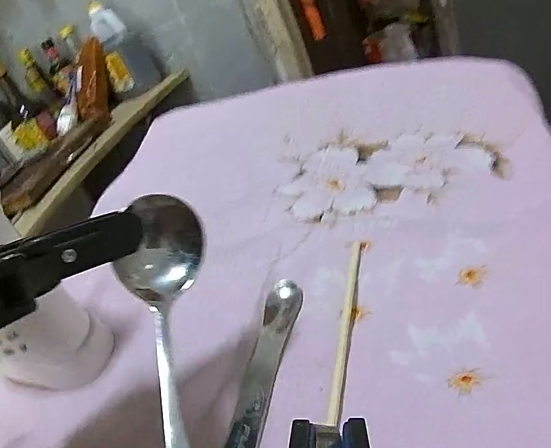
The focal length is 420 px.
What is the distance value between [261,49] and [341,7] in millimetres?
802

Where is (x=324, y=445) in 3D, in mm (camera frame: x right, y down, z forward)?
(14, 67, 114)

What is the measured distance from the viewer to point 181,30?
2.759ft

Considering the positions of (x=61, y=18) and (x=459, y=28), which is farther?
(x=459, y=28)

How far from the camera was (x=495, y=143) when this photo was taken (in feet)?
0.99

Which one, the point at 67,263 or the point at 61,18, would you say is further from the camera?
the point at 61,18

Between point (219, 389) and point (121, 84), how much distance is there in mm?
820

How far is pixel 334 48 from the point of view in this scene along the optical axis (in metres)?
1.47

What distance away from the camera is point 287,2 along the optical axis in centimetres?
80.3

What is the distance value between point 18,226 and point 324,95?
0.48 metres

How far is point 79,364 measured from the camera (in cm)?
25.8

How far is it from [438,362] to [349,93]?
347 mm

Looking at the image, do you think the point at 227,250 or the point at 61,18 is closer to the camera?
the point at 227,250

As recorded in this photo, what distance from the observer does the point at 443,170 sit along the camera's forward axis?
29.5cm

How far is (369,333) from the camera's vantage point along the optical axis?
0.670 feet

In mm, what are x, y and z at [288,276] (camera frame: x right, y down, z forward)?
(8, 33, 260)

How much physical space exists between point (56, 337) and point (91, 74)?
74.1 centimetres

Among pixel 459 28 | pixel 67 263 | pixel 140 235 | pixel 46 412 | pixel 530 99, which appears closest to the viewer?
pixel 67 263

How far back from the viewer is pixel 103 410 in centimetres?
23.2

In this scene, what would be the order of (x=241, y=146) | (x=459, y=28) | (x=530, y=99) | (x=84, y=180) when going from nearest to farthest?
(x=530, y=99) < (x=241, y=146) < (x=84, y=180) < (x=459, y=28)

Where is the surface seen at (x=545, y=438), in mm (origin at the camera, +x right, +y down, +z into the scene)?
(111, 82, 129)

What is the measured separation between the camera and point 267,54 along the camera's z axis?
0.85m

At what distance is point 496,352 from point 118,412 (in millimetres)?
217
